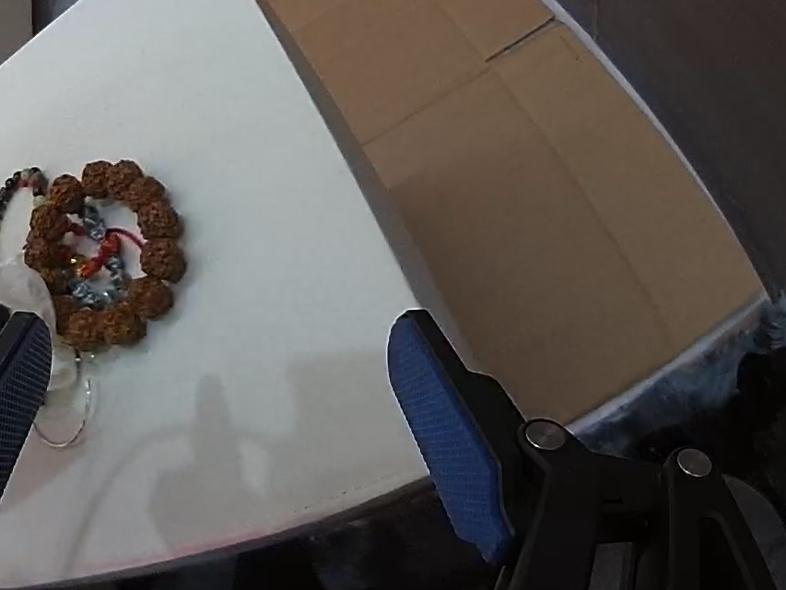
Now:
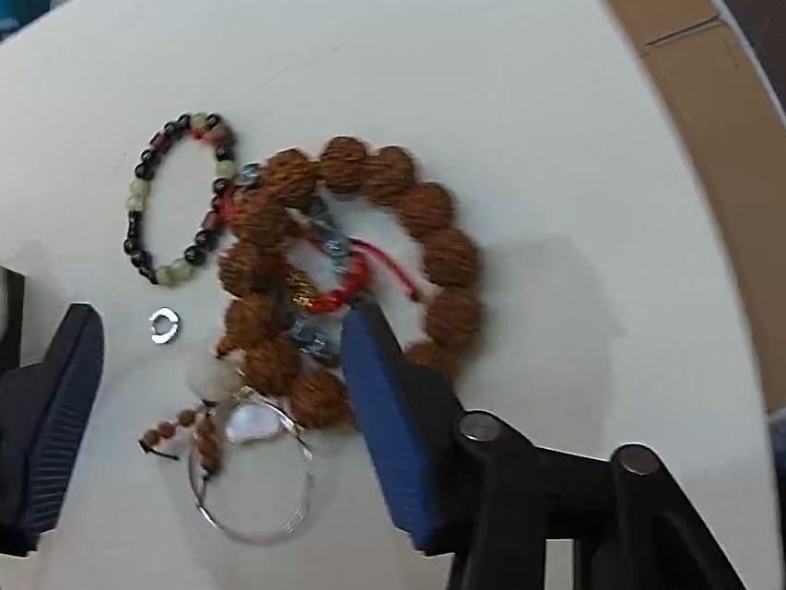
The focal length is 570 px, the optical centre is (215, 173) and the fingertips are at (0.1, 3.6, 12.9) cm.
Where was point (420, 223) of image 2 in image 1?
[136, 203]
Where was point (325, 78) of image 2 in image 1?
[98, 129]
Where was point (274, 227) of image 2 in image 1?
[58, 227]
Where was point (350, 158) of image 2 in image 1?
[97, 172]
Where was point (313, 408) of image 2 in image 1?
[85, 339]
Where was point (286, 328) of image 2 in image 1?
[70, 291]
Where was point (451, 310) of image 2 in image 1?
[160, 256]
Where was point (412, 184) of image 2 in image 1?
[133, 181]
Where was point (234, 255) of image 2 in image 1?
[33, 247]
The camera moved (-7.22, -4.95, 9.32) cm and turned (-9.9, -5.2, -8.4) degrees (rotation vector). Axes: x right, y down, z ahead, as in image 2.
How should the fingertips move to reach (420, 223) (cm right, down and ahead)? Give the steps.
Match in image 1: (136, 203)
Lens distortion: small
Corrected for the turn = (136, 203) rotated by (9.9, 5.2, 8.4) degrees = (191, 96)
Disparity in x = 191 - 420 = -229 px
Pixels from centre = 191 - 215 = -24 px
Depth = (focal length · move right - pixels from centre · move ahead) / disparity = (570 · (-7.22) - (-24) · 9.32) / (-229) = (-4115.4 - (-223.68)) / (-229) = -3891.72 / (-229) = 17.0 cm
Right of the camera ≈ 6.4 cm
Down from the camera ≈ 1.6 cm
Offset = (right, down, depth) - fingertips = (6.4, 1.6, 17.0) - (0.1, 3.6, 12.9) = (6.3, -2.0, 4.1) cm
Between the fingers? no
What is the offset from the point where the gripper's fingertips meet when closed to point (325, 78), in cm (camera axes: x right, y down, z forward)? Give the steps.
Match in image 1: (98, 129)
Lens distortion: small
Corrected for the turn = (98, 129) rotated by (9.9, 5.2, 8.4) degrees = (163, 16)
Disparity in x = 163 - 325 = -162 px
Pixels from centre = 163 - 215 = -52 px
Depth = (focal length · move right - pixels from centre · move ahead) / disparity = (570 · (-7.22) - (-52) · 9.32) / (-162) = (-4115.4 - (-484.64)) / (-162) = -3630.76 / (-162) = 22.4 cm
Right of the camera ≈ 4.5 cm
Down from the camera ≈ -3.8 cm
Offset = (right, down, depth) - fingertips = (4.5, -3.8, 22.4) - (0.1, 3.6, 12.9) = (4.4, -7.4, 9.5) cm
Between the fingers? no
